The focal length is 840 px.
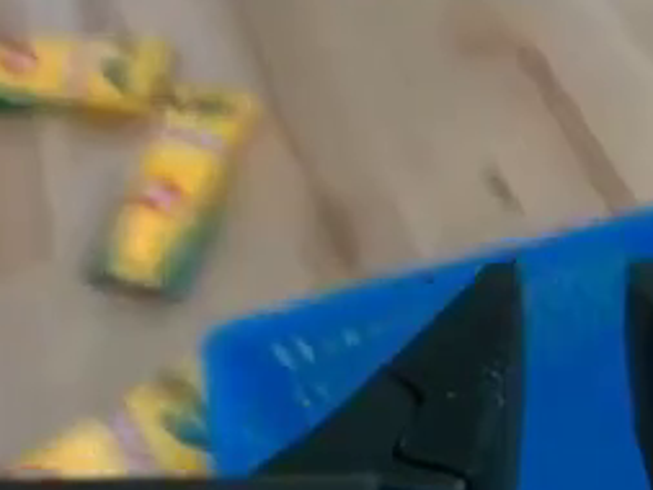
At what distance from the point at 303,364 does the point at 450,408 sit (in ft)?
0.688

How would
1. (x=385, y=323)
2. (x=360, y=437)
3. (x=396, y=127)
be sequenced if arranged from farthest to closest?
(x=396, y=127), (x=385, y=323), (x=360, y=437)

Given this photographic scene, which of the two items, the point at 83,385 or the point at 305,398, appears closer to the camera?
the point at 305,398

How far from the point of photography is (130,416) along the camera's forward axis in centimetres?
29.4

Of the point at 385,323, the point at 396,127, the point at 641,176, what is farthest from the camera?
the point at 396,127

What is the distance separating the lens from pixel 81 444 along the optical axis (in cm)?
29.0

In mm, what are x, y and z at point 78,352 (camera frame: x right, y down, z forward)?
(-87, 38, 337)

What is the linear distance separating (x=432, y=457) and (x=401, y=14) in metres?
0.366

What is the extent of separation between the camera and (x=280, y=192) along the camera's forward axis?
358mm

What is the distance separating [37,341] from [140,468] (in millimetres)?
80

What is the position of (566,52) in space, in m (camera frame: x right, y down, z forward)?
(0.111, -0.089, 0.372)

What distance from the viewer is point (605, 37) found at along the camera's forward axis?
372 mm

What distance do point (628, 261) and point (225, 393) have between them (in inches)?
5.12

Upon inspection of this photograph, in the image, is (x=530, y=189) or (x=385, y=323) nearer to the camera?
(x=385, y=323)

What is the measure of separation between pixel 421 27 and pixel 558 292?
176 millimetres

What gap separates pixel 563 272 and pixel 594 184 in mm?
84

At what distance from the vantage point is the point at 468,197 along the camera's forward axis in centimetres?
33.9

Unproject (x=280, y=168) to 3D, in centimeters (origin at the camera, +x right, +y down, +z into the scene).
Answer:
(-1.8, -3.3, 36.4)

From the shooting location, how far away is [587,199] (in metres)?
0.328

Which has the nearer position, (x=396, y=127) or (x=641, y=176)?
(x=641, y=176)

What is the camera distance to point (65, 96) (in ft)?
1.272

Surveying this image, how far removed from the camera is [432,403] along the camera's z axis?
69mm

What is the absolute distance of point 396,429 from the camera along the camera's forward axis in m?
0.065
